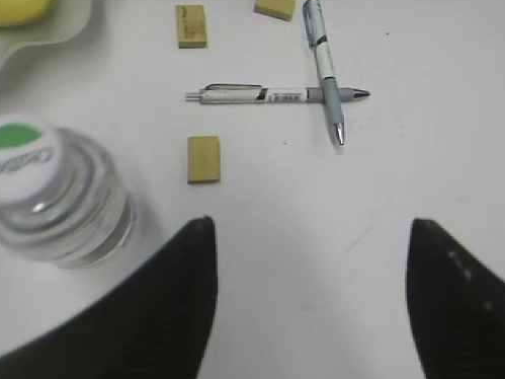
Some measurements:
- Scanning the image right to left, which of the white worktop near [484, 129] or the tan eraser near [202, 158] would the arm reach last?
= the tan eraser
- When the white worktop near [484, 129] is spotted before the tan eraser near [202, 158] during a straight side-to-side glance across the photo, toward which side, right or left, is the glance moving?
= left
